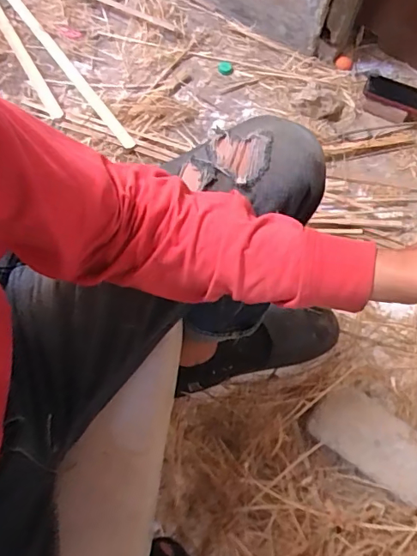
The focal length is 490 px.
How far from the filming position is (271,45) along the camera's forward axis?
116.6cm

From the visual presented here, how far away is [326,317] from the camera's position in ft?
2.91

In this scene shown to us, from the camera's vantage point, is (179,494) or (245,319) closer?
(245,319)

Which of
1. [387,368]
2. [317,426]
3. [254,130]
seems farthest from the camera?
[387,368]

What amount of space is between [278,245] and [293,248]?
0.01 meters

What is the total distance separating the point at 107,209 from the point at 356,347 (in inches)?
26.05

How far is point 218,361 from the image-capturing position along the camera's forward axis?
32.04 inches

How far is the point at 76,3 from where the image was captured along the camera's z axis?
1177 mm

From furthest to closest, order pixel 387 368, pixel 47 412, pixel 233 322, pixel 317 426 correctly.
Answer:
pixel 387 368 > pixel 317 426 > pixel 233 322 > pixel 47 412

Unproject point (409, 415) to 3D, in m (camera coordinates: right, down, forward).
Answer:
(0.355, 0.241, 0.888)

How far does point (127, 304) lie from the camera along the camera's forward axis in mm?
562

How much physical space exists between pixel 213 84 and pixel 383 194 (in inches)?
18.56

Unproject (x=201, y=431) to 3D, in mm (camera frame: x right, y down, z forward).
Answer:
(-12, 261, 874)

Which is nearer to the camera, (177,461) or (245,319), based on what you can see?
(245,319)

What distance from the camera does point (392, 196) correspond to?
1.04 meters

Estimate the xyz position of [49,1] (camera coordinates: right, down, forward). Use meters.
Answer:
(-0.399, -0.693, 1.183)

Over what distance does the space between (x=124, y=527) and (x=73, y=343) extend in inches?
8.82

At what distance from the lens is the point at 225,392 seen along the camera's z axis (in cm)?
90.5

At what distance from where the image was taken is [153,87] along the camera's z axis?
43.95 inches

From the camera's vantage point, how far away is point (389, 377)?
0.93 metres

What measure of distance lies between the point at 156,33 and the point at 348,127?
51.8 centimetres

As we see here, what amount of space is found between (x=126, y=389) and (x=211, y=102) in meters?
0.72

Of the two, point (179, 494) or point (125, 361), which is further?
point (179, 494)
